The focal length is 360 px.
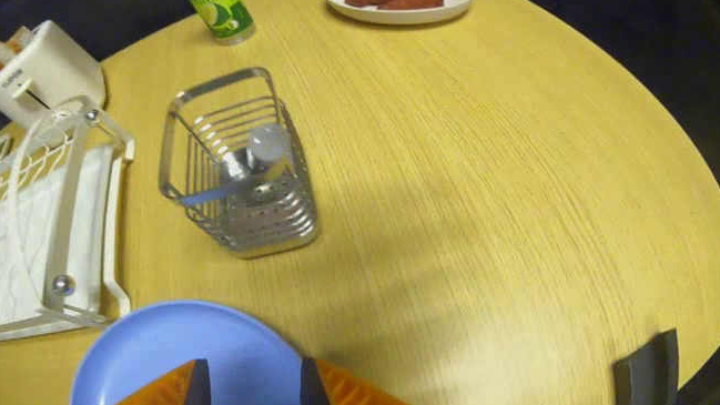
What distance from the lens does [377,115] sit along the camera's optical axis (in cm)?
30.8

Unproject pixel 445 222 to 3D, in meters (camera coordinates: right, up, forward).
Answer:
(0.059, -0.015, 0.246)

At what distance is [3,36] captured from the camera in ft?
1.24

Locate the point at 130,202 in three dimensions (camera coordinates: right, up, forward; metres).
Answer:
(-0.217, 0.002, 0.298)

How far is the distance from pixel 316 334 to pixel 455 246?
0.11 metres

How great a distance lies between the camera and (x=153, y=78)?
1.392 feet

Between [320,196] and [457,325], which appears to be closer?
[457,325]

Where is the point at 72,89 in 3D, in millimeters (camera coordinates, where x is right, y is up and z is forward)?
(-358, 183, 344)

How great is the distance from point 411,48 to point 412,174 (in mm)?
180

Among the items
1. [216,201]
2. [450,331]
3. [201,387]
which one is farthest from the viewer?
[450,331]

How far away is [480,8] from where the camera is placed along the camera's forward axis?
38.2cm

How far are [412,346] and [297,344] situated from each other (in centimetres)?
7.3

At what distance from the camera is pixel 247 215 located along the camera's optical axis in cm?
20.5

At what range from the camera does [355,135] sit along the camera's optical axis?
0.30 metres

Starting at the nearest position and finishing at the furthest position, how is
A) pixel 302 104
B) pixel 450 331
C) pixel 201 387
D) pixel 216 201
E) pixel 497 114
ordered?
pixel 201 387
pixel 216 201
pixel 450 331
pixel 497 114
pixel 302 104

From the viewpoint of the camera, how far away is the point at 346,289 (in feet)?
0.76

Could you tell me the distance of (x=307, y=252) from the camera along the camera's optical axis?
249mm

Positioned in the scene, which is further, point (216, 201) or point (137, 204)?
point (137, 204)

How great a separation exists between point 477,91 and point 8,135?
78.1cm

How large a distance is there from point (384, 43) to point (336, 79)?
8.0 centimetres

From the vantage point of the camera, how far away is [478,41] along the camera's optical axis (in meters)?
0.34

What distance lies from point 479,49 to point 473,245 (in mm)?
239

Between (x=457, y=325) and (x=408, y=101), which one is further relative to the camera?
(x=408, y=101)
